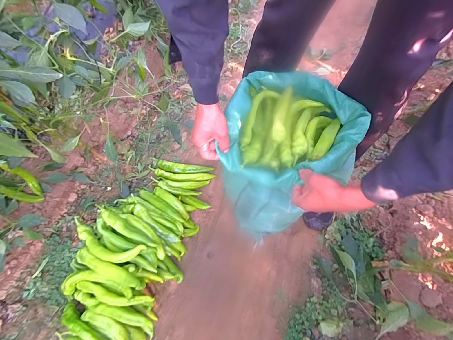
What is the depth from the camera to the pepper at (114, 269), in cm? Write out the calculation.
Edge pixels: (78, 253), (142, 288)
Actual span parallel to the image plane ≈ 20.1 cm
Span in the image = sqrt((142 - 78)^2 + (288 - 253)^2) = 73 px
Focal length ≈ 230 px
Distance from the camera = focal length * actual span / span in the image = 230 * 20.1 / 73 = 63.3 cm
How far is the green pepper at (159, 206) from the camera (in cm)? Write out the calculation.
Edge pixels: (140, 190), (185, 220)
Actual span parallel to the image plane ≈ 19.3 cm
Span in the image = sqrt((185 - 140)^2 + (220 - 190)^2) = 54 px
Distance from the camera = focal length * actual span / span in the image = 230 * 19.3 / 54 = 82.2 cm
